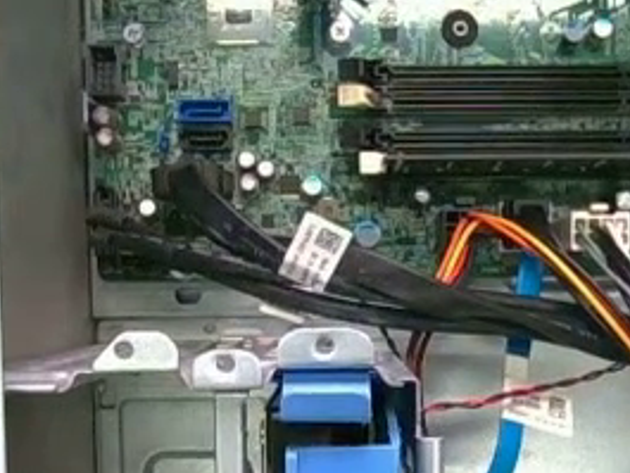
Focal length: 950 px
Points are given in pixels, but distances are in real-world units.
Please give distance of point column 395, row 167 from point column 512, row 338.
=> Around 0.067 m.
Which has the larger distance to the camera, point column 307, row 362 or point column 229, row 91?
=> Probably point column 229, row 91.
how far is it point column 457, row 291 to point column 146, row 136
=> The distance is about 0.123 m.
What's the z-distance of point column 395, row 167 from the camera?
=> Point column 395, row 167 sits about 0.299 m away.
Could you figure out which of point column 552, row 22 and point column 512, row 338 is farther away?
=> Looks like point column 552, row 22.
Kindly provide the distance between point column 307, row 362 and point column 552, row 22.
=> About 0.190 m, straight-line.
